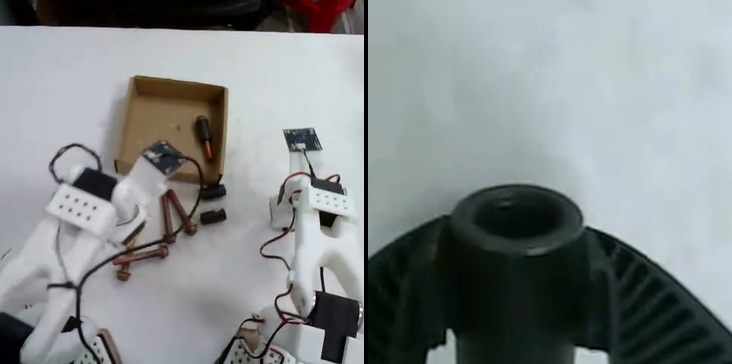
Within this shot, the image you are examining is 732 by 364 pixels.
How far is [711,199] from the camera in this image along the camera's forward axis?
136 mm

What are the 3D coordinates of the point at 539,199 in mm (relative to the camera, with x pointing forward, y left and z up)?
(124, 2, -3)

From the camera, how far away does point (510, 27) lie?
127 millimetres

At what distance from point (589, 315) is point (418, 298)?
2.5 cm

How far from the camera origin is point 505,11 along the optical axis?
12.6 cm

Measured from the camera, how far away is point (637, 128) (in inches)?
5.19

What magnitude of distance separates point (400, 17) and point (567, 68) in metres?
0.028

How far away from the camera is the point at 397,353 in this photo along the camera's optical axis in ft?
0.334

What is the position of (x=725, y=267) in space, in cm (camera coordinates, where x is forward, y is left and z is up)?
(13.9, -3.1, -1.5)

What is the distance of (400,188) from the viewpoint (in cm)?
13.4

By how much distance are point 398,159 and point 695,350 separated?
0.059m

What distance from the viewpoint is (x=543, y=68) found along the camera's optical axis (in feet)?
0.422

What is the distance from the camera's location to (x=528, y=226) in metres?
0.126

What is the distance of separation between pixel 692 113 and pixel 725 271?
0.029 m

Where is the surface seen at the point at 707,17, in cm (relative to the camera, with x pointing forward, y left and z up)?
(12.7, -2.5, 2.6)

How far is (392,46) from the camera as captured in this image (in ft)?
0.417

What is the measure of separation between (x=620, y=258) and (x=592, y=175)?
0.019 metres
